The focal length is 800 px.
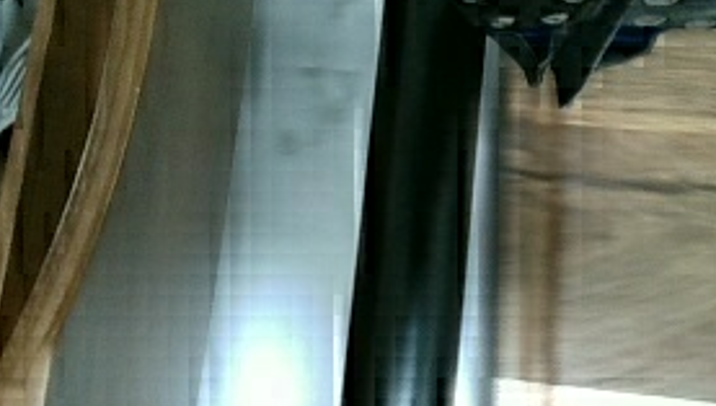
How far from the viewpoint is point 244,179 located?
0.237 meters

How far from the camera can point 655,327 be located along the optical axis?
21.0cm

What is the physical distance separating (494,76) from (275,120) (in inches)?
2.59

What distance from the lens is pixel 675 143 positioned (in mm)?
220

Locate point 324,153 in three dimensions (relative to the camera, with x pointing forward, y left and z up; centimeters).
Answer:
(23.7, 1.0, 1.5)

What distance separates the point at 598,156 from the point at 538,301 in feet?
0.145

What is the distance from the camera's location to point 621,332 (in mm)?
210

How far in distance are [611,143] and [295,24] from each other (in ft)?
0.327

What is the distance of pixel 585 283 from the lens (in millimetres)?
214

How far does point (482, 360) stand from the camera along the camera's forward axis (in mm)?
212

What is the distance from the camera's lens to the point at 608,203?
8.57 inches

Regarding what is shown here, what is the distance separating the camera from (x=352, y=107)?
23.9 centimetres

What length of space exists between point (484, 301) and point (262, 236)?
0.067 m

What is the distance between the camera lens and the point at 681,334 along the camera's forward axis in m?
0.209

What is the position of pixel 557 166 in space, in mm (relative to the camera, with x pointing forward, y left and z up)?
(221, -56, 10)

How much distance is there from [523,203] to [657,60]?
57 mm

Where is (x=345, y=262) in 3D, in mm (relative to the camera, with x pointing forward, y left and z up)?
(231, 4, -17)

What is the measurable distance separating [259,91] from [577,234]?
102mm
